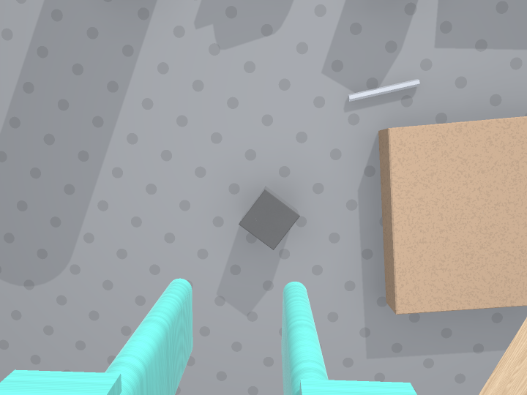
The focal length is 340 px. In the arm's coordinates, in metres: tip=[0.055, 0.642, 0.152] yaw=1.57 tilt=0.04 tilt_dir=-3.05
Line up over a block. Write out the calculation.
Block: pixel (269, 218)
Going straight down, the gripper lands at: (255, 234)
Offset right in the picture: about 0.008 m
Offset up in the picture: about 0.011 m
Picture right, in the arm's axes = (cos(yaw), sin(yaw)) = (cos(1.57), sin(1.57)) = (0.001, 1.000)
Picture up, in the arm's axes = (-sin(yaw), cos(yaw)) = (-1.000, 0.001)
Move = offset right * picture right + offset up * picture up = 0.008 * (0.001, 1.000) + 0.011 * (-1.000, 0.001) = (-0.011, 0.008) m
Goal = tip + move = (0.055, 0.642) + (-0.011, 0.008) = (0.044, 0.650) m
Distance to move = sqrt((-0.011)^2 + 0.008^2) = 0.014 m
Lined up to begin with (within 0.02 m)? 0.014 < 0.02, so yes
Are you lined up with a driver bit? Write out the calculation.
Driver bit: pixel (383, 90)
Going straight down, the gripper lands at: (255, 234)
Offset right in the picture: about 0.079 m
Offset up in the picture: about 0.092 m
Picture right, in the arm's axes = (cos(yaw), sin(yaw)) = (cos(1.57), sin(1.57)) = (0.001, 1.000)
Picture up, in the arm's axes = (-sin(yaw), cos(yaw)) = (-1.000, 0.001)
Move = offset right * picture right + offset up * picture up = 0.079 * (0.001, 1.000) + 0.092 * (-1.000, 0.001) = (-0.092, 0.079) m
Goal = tip + move = (0.055, 0.642) + (-0.092, 0.079) = (-0.037, 0.721) m
Distance to move = sqrt((-0.092)^2 + 0.079^2) = 0.121 m
Lined up (within 0.02 m)? 0.121 >= 0.02, so no
